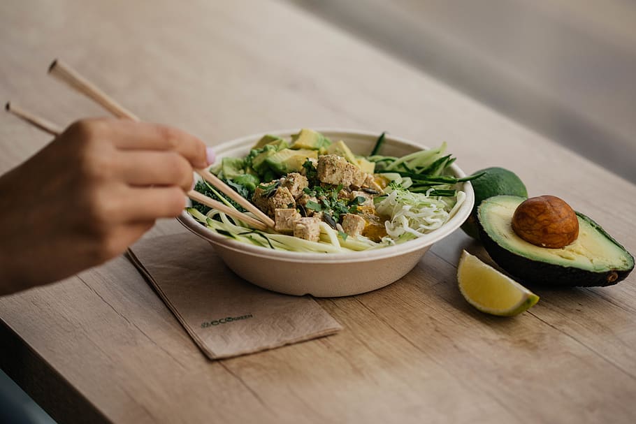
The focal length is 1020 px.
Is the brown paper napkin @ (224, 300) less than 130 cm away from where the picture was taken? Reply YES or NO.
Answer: YES.
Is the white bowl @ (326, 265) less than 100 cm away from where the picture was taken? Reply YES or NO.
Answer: YES.
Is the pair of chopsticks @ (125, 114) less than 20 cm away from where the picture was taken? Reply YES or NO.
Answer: NO.
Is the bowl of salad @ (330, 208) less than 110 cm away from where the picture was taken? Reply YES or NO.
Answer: YES.
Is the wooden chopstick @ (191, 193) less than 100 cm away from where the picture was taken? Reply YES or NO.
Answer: YES.
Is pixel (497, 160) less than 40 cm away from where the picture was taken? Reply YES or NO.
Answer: NO.
